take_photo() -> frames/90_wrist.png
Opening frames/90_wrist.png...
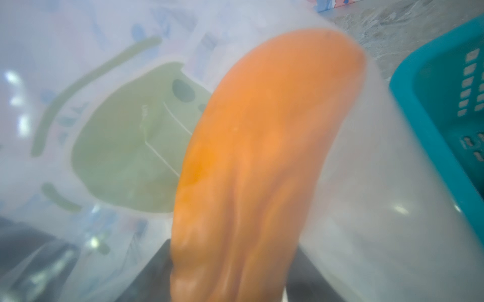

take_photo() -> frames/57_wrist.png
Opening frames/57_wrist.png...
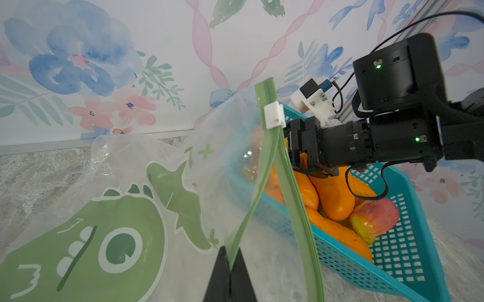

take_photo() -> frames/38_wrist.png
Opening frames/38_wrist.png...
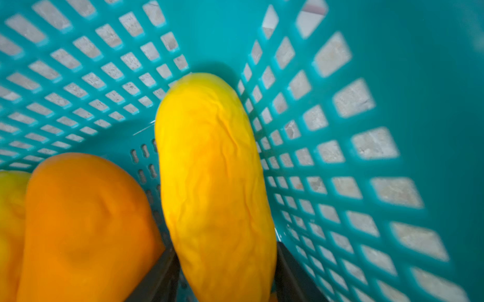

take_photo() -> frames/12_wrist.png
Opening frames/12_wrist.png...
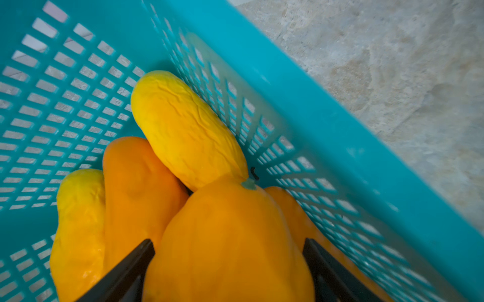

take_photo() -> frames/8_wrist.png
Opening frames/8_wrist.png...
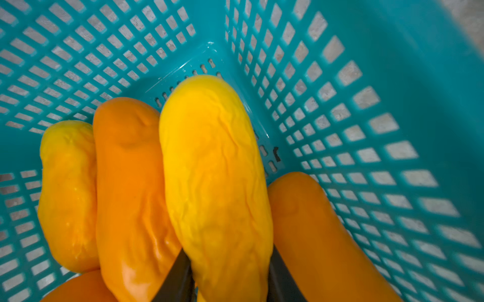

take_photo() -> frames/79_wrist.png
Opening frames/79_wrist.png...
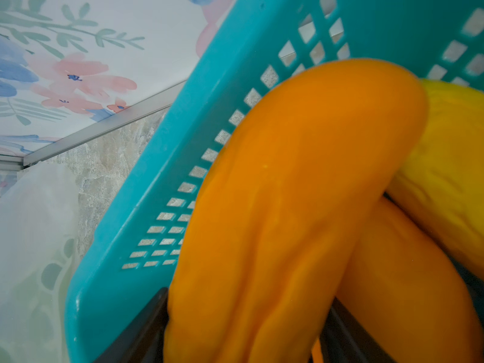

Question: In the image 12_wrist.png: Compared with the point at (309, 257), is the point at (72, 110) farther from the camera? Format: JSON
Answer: {"result": true}

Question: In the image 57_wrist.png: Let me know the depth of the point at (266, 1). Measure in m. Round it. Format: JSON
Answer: {"result_m": 0.34}

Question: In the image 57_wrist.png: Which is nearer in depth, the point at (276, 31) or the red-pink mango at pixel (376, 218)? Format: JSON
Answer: {"result": "red-pink mango at pixel (376, 218)"}

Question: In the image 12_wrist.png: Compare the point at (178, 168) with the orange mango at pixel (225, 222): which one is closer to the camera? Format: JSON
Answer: {"result": "orange mango at pixel (225, 222)"}

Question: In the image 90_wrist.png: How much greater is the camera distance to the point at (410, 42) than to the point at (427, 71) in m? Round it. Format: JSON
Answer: {"result_m": 0.09}

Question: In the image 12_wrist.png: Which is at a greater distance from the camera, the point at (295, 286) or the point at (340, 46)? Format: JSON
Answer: {"result": "point at (340, 46)"}

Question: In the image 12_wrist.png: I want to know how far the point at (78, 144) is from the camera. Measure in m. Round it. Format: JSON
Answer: {"result_m": 0.15}

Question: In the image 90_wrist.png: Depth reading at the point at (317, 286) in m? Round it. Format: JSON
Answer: {"result_m": 0.07}

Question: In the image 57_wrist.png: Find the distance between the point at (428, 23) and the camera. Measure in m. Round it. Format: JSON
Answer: {"result_m": 0.55}

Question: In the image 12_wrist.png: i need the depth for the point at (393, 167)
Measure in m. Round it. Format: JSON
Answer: {"result_m": 0.05}

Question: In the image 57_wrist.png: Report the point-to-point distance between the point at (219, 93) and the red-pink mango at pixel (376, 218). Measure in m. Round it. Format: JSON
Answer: {"result_m": 0.38}

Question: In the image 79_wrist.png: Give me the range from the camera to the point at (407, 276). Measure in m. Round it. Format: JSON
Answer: {"result_m": 0.08}

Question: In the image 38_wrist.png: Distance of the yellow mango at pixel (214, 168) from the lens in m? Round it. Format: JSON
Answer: {"result_m": 0.08}

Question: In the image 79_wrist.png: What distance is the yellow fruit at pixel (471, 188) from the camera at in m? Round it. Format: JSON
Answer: {"result_m": 0.08}

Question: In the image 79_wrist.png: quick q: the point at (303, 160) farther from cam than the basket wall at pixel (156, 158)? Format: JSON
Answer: {"result": false}

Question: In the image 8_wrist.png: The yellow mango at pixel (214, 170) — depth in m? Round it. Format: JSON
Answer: {"result_m": 0.07}

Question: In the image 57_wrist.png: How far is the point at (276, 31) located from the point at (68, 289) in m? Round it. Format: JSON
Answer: {"result_m": 0.51}

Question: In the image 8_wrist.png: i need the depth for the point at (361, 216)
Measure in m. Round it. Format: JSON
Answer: {"result_m": 0.12}

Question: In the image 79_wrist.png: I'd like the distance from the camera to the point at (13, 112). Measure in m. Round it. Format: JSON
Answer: {"result_m": 0.30}

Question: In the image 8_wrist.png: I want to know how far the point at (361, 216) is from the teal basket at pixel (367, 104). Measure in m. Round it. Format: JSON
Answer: {"result_m": 0.08}

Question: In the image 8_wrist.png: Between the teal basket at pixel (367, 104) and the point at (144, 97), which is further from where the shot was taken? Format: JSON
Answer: {"result": "point at (144, 97)"}

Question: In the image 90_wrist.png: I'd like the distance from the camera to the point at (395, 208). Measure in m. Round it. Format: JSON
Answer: {"result_m": 0.20}

